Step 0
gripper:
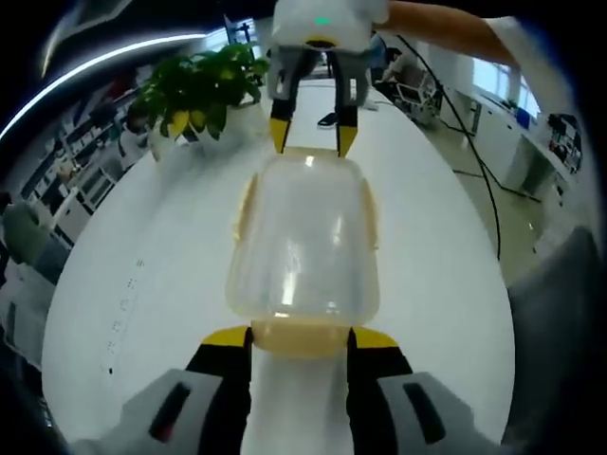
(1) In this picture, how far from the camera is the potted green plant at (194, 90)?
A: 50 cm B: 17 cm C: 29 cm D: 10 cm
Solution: C
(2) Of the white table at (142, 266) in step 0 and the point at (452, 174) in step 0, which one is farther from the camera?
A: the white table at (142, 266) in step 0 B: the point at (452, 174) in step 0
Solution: B
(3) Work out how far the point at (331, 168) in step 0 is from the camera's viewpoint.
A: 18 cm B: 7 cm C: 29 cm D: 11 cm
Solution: A
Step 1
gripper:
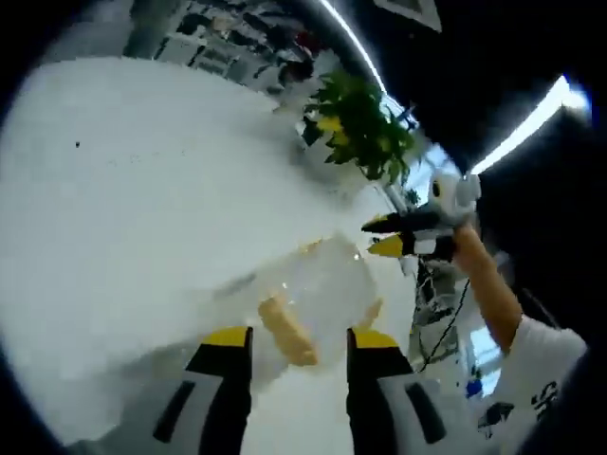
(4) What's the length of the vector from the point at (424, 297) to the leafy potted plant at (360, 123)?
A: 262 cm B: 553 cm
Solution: A
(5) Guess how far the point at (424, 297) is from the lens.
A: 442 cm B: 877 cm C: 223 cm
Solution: C
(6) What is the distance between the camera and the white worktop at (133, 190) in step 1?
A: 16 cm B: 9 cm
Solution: A
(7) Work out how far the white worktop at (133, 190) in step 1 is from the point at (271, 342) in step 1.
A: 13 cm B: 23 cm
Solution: B
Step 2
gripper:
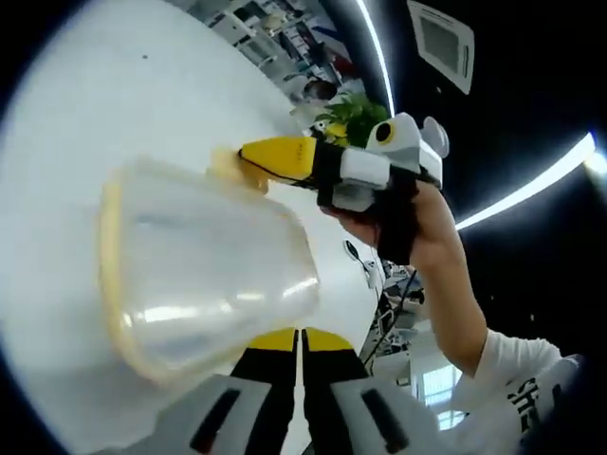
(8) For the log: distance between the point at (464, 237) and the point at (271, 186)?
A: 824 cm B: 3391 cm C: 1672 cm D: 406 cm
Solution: D
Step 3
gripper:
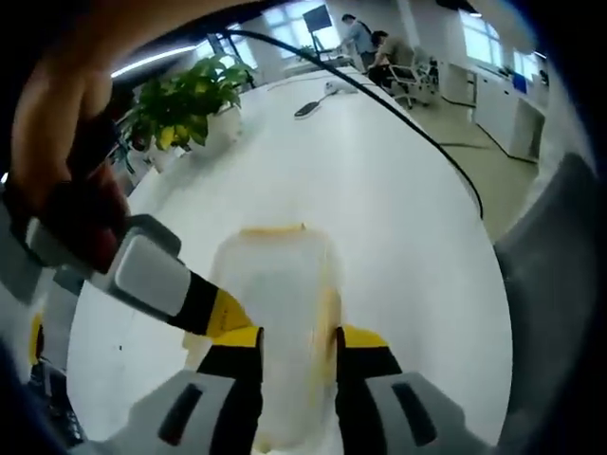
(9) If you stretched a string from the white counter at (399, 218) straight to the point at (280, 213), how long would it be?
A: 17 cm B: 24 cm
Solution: A
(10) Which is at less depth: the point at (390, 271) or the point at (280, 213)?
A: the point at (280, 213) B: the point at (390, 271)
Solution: B
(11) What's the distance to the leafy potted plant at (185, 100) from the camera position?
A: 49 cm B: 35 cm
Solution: B
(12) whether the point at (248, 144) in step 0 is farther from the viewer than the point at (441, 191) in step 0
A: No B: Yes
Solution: B
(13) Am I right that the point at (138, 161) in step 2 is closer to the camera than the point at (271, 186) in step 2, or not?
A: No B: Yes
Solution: B
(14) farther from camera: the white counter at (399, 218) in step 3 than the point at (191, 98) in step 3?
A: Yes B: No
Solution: B
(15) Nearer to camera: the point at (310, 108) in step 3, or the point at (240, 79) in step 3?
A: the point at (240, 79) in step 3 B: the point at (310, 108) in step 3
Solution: A
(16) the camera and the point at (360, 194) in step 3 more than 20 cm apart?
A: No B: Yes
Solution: B
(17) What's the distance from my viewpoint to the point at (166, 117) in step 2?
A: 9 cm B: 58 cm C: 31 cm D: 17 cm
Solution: D
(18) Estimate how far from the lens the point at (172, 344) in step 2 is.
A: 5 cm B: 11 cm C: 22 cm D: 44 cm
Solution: B
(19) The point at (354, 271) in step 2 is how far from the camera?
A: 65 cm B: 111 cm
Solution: A
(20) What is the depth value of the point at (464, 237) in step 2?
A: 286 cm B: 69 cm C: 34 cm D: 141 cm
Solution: A
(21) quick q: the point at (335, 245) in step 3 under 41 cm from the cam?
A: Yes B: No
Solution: A
